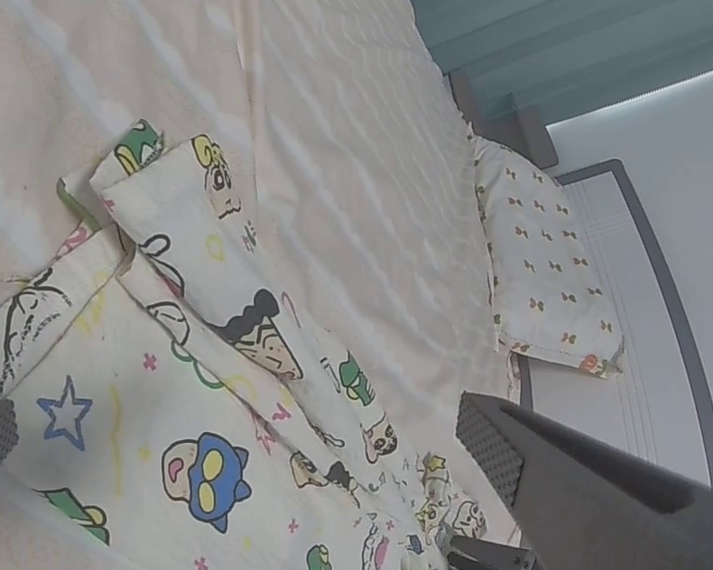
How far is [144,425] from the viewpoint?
0.177 meters

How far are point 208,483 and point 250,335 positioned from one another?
2.85 inches

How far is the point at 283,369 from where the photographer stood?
0.234 m

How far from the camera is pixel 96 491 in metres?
0.151

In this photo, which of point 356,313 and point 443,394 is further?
point 443,394

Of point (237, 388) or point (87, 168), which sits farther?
point (237, 388)

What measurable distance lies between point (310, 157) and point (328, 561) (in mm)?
299

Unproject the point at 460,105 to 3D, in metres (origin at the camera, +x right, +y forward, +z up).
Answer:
(0.392, 1.611, 0.620)

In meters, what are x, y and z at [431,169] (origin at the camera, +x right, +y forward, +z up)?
(0.135, 0.812, 0.196)

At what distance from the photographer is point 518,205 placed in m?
1.257

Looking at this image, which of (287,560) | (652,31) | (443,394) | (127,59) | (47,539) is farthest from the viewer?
(652,31)

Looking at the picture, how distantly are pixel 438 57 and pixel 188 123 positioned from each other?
5.311ft

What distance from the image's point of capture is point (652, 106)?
162.9 cm

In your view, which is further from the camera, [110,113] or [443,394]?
[443,394]

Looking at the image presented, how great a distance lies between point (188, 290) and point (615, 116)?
6.395 feet

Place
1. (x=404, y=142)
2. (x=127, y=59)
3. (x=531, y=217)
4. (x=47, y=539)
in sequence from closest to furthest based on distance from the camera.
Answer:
(x=47, y=539) → (x=127, y=59) → (x=404, y=142) → (x=531, y=217)

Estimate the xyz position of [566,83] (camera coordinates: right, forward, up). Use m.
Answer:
(0.844, 1.685, 0.727)

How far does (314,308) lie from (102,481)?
202 mm

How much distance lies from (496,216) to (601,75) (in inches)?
37.13

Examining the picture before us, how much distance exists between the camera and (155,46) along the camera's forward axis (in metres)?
0.228

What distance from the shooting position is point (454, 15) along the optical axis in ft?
4.838

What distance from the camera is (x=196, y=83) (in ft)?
0.843

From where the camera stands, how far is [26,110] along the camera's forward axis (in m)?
0.151
